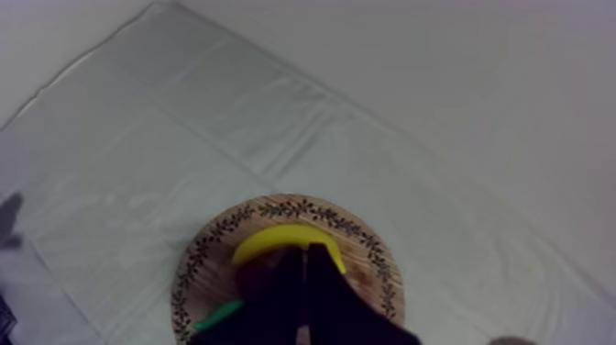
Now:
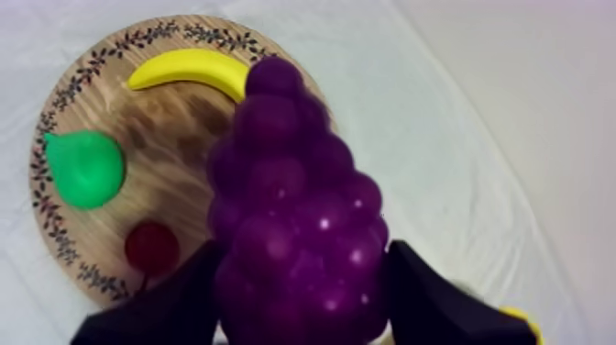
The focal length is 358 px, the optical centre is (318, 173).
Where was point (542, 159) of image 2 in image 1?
[567, 221]
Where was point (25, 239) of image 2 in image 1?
out of view
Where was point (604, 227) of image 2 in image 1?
out of view
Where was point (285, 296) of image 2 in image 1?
out of view
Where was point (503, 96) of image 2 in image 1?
[525, 183]
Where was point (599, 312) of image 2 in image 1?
out of view
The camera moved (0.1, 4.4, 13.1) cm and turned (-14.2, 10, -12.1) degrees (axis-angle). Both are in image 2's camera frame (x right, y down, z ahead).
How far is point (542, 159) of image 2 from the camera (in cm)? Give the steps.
Same point in image 1: (567, 221)
Lens distortion: too large to triangulate
Depth ≈ 41.0 cm
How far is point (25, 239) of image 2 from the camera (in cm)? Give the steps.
Same point in image 1: out of view, so can't triangulate
Depth ≈ 23.5 cm
